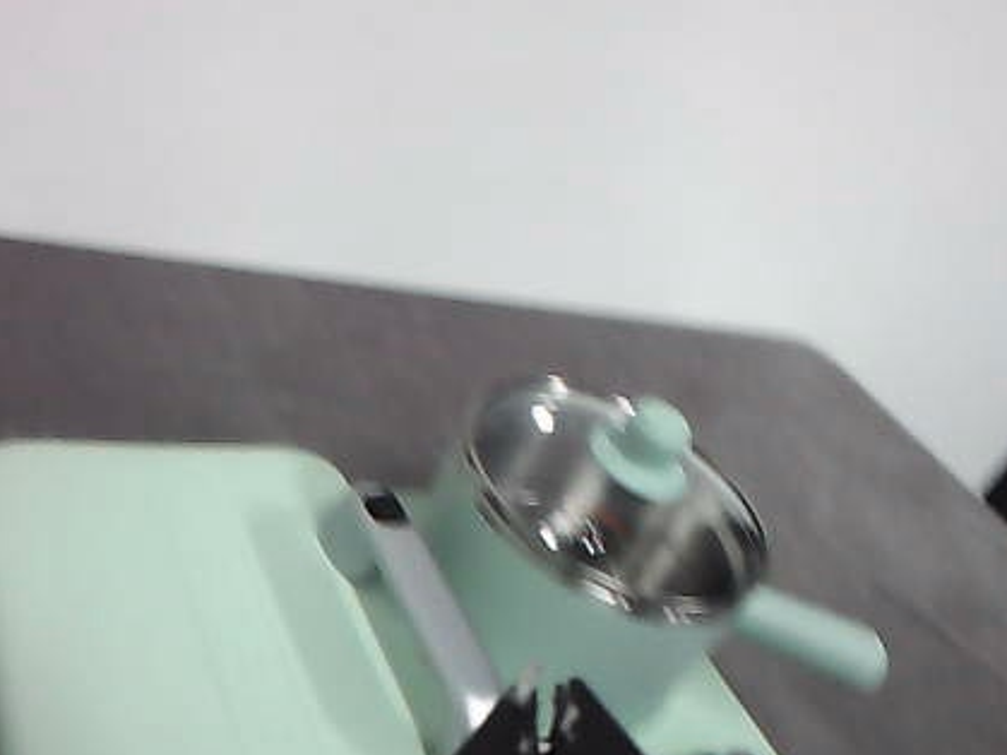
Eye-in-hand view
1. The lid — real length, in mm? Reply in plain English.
close to 148 mm
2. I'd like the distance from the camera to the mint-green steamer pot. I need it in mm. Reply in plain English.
Roughly 487 mm.
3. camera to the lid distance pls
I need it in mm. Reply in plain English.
Looks like 491 mm.
